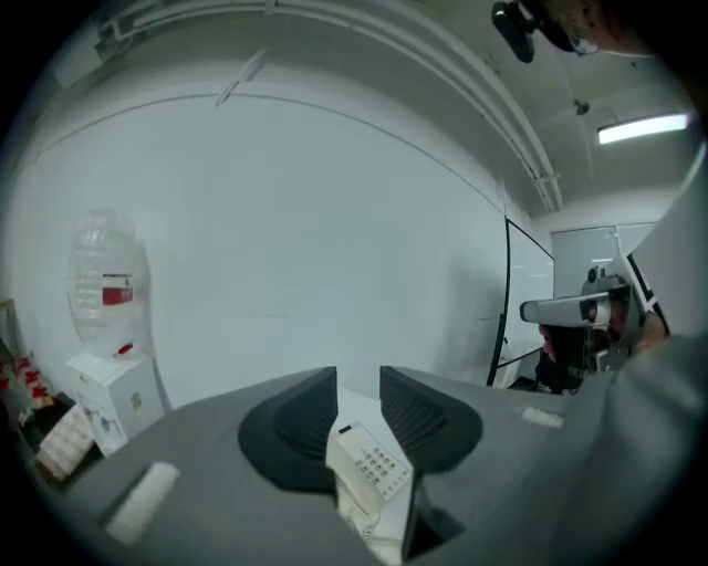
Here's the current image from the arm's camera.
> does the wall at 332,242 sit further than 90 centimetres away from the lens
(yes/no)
no
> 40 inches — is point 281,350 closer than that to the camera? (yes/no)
yes
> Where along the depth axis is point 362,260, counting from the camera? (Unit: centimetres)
73
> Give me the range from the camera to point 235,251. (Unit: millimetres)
539
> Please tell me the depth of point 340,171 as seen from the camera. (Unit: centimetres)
68
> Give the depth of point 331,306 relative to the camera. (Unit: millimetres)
683
